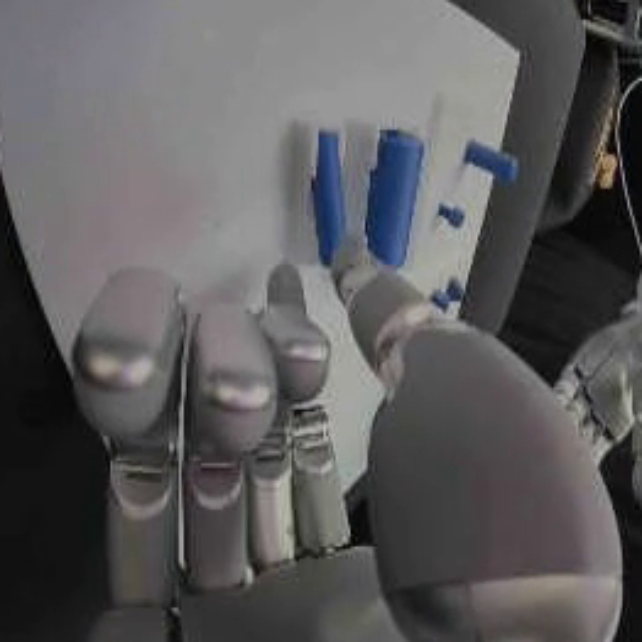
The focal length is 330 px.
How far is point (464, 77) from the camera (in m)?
0.201
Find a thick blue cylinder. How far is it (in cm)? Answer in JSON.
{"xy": [395, 172], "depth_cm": 15.3}
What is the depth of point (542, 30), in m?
0.274
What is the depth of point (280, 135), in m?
0.126
